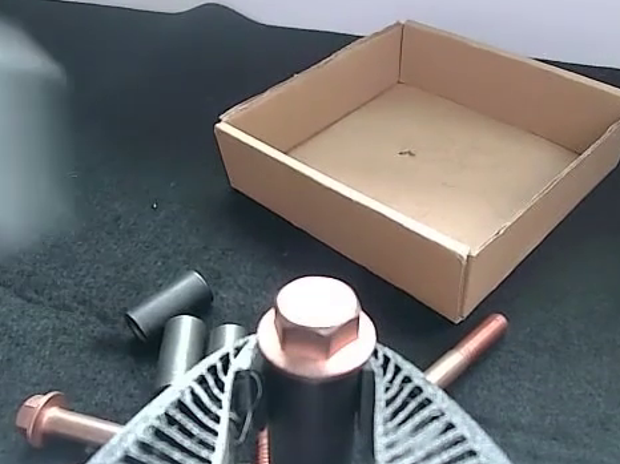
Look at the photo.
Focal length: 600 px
Input: What's the minimum gripper opening that fits around the cardboard box? Roughly is fine.
Output: Roughly 17 cm.
Input: Which is closer: the black sleeve, the loose bolt located at <65, 418>?
Output: The black sleeve.
Input: Which sits in front relative to the camera, the copper bolt located at <310, 318> or the cardboard box?
Output: The copper bolt.
